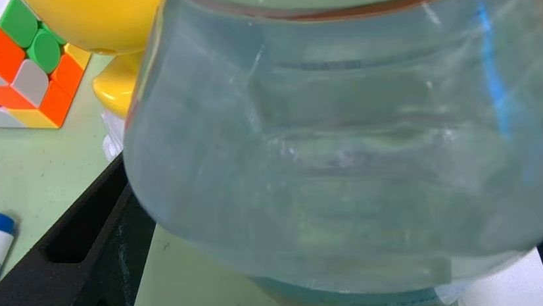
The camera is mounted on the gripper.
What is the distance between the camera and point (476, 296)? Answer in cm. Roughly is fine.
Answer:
approx. 15 cm
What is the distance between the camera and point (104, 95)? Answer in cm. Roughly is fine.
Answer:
approx. 16 cm
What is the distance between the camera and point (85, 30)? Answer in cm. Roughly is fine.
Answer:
approx. 12 cm
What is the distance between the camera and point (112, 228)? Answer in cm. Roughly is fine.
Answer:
approx. 9 cm
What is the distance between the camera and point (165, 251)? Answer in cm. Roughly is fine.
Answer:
approx. 18 cm
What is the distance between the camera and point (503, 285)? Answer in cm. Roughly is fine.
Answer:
approx. 15 cm
